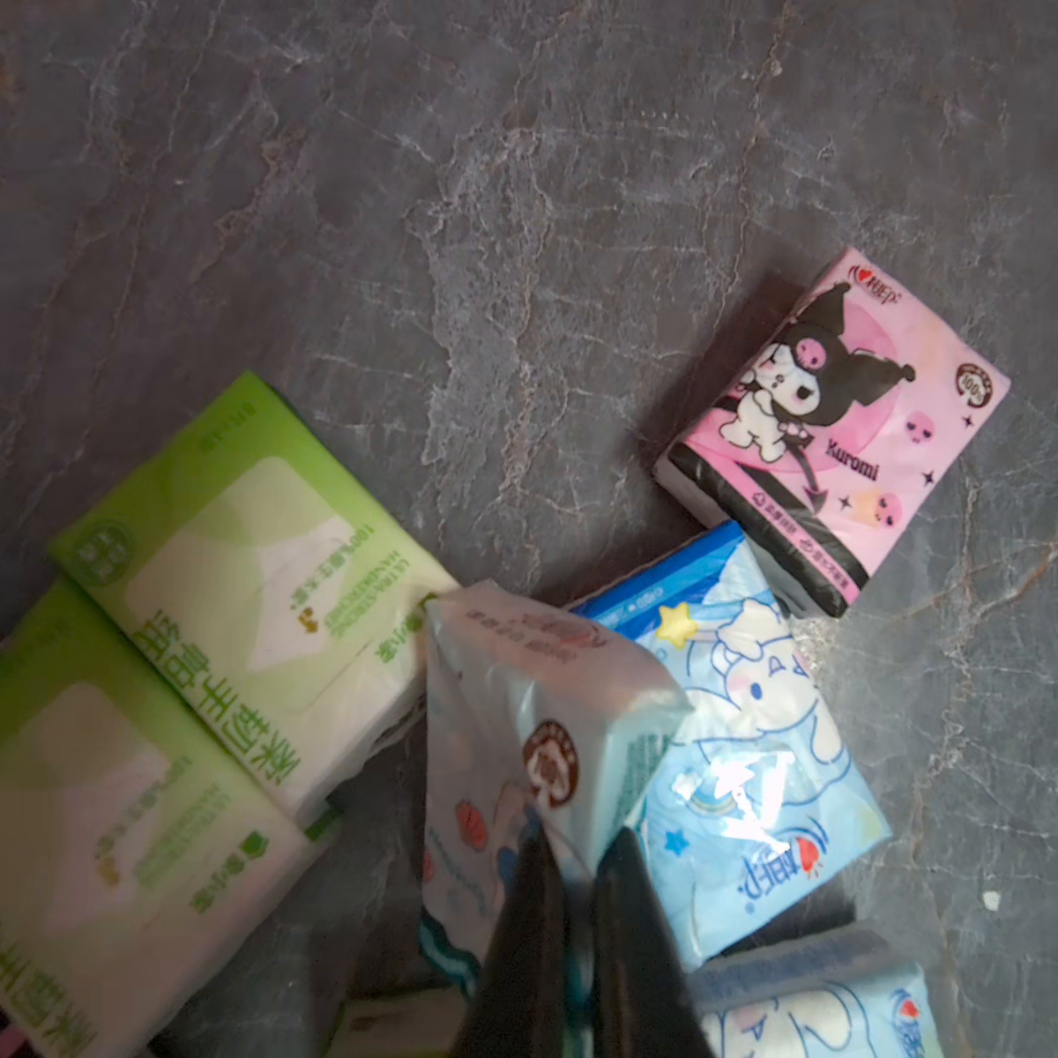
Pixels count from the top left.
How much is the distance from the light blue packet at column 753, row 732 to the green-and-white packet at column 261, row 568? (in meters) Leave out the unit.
0.106
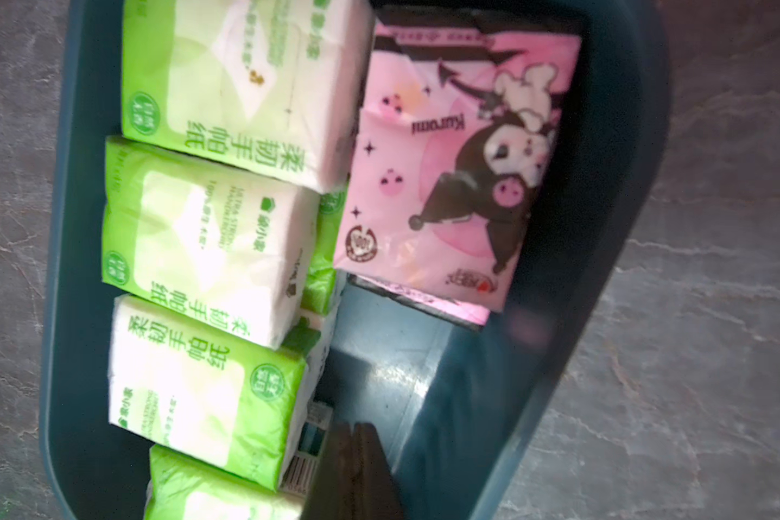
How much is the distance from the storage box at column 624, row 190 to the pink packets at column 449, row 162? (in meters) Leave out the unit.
0.040
